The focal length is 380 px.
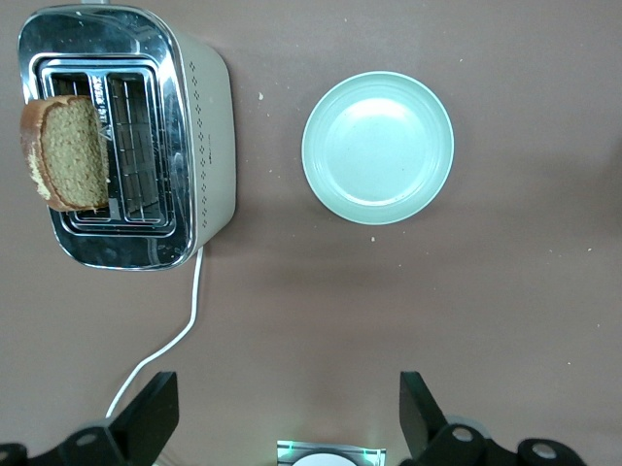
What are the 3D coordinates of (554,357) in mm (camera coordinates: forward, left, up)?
(592, -381, -191)

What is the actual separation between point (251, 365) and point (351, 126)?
0.414m

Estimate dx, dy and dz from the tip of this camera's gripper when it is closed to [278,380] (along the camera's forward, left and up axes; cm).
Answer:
(47.0, 5.0, -17.9)

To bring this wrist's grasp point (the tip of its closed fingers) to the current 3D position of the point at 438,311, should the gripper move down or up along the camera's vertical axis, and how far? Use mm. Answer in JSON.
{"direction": "down", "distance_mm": 52}

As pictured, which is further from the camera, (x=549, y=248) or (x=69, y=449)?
(x=549, y=248)

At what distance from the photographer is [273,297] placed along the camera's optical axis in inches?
23.22

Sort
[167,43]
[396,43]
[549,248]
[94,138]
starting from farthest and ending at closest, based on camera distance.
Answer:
[549,248]
[396,43]
[94,138]
[167,43]

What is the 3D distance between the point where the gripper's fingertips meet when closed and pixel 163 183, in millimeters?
263

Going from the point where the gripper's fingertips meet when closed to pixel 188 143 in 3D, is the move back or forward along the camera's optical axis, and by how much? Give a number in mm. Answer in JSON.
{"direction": "forward", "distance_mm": 189}

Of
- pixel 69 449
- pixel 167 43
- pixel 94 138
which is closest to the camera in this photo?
pixel 69 449

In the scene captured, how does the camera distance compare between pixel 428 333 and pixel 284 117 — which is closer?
pixel 284 117

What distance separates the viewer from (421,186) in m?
0.513

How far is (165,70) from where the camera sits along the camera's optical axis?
331 millimetres

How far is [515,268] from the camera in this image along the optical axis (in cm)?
55.3

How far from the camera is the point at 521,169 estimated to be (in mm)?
512

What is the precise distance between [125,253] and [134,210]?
0.046 meters

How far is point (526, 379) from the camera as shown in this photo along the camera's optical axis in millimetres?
606

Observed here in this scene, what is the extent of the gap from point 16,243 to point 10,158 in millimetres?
133

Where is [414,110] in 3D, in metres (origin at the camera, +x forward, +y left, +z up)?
(0.487, -0.130, 0.165)

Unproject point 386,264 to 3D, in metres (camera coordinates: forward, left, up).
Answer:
(0.563, -0.108, -0.041)

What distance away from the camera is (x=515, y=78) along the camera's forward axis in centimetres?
48.0

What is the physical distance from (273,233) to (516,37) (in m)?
0.408

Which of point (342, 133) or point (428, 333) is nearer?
point (342, 133)

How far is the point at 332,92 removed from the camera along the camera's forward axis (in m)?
0.475

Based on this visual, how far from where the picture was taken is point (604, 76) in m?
0.473

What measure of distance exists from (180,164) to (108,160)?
0.071m

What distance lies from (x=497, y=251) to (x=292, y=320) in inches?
12.86
